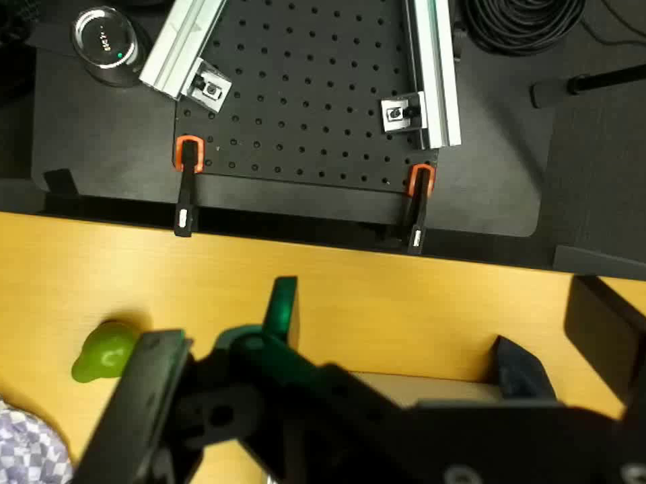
Along the camera's viewing axis, the strip at (422,388) is 68.8 centimetres out.
When the point at (552,435) and the point at (143,271) are compared by distance to the camera, the closer is the point at (552,435).
Looking through the camera, the point at (372,152) is about 62.0 centimetres away.
Measured from the camera, the closer of the point at (579,169) and the point at (519,72) is the point at (519,72).
